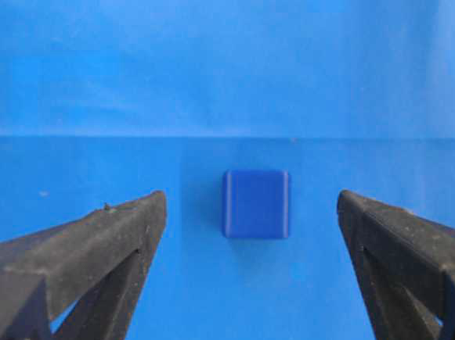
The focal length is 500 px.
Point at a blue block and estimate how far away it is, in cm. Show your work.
Location: (255, 204)
Edges: (255, 170), (255, 238)
Size in the image = 238 − 170 = 68 px
Real size ≈ 4.1 cm
Distance from the camera = focal length × real size / size in the image = 500 × 4.1 / 68 = 30.1 cm
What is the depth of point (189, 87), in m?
0.340
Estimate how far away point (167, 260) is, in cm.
33.5
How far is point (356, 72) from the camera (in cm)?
34.2
